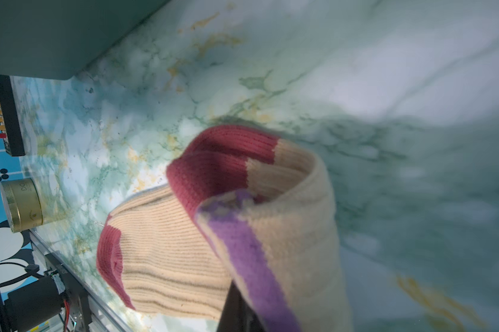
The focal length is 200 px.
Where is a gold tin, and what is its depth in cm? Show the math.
Location: (19, 193)
Edges: (15, 179), (27, 228)
Apparent span = sqrt((27 - 15)**2 + (228 - 179)**2) = 50 px
True span ~ 9.4 cm
Distance from the camera = focal length * true span / apparent span = 200 * 9.4 / 50 = 37.6 cm
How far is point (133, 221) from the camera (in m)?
0.159
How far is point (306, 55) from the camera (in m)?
0.072
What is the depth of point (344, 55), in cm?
6.5
